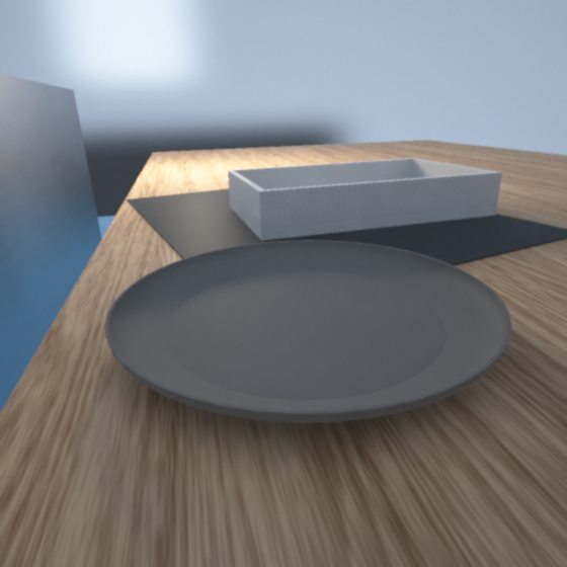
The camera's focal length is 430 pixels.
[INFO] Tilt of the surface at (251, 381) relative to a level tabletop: 0 degrees
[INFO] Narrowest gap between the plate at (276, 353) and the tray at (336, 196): 3 inches
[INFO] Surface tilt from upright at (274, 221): 0 degrees
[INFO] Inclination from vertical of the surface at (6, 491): 90 degrees
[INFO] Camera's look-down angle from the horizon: 22 degrees
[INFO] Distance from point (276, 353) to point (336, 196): 10 inches
